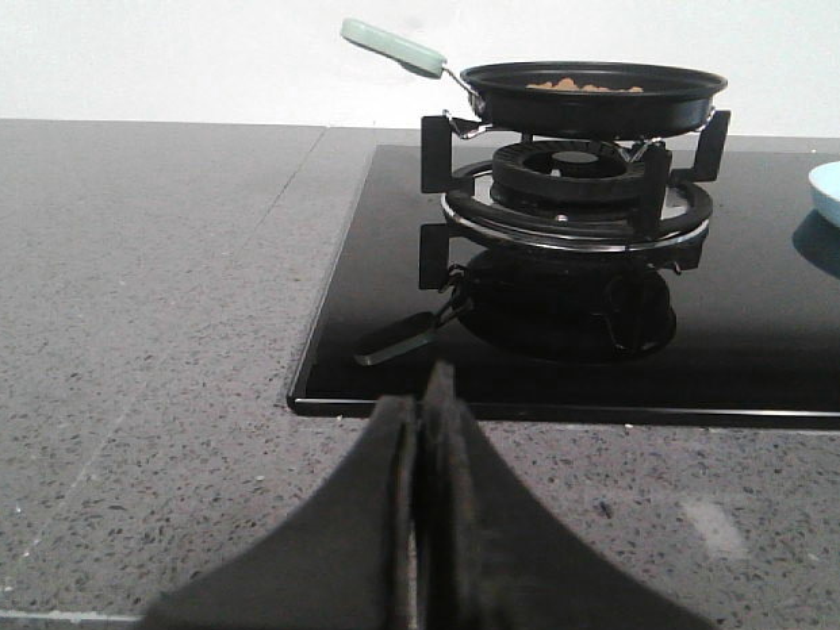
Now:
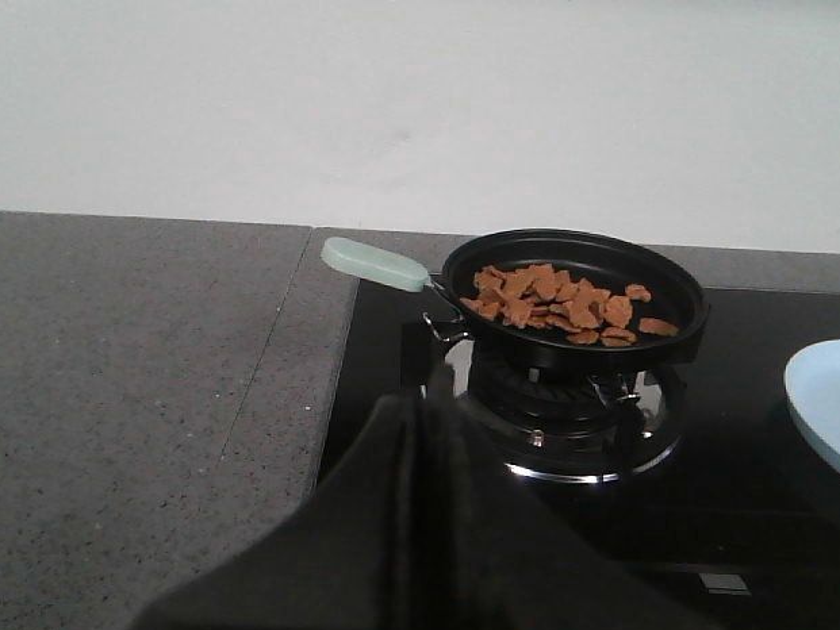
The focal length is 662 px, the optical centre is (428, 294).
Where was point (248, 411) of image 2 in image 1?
[269, 222]
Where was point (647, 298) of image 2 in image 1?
hidden
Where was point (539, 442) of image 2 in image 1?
[562, 220]
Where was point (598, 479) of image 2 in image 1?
[623, 248]
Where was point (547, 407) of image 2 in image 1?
[569, 190]
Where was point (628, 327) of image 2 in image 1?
hidden
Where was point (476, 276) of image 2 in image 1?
hidden
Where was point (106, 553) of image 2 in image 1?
[131, 296]
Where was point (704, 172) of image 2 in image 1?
[713, 52]
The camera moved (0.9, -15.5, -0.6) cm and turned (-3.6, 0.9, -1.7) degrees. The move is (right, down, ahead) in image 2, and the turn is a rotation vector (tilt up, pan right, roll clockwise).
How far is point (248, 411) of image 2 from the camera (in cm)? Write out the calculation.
Same point in image 1: (269, 222)
Lens distortion: small
With the camera's turn undone = (269, 222) rotated by (3.6, -0.9, 1.7) degrees = (259, 174)
Parallax in y = 174 - 411 = -237 px
Pixels from centre = 174 - 294 = -120 px
Depth = (focal length * move down - pixels from centre * move ahead) / parallax = (662 * (-15.5) - (-120) * (-0.6)) / (-237) = (-10261 - 72) / (-237) = -10333 / (-237) = 43.6 cm
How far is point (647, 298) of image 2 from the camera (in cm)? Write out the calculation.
Same point in image 1: hidden, so can't triangulate
Depth ≈ 45.9 cm
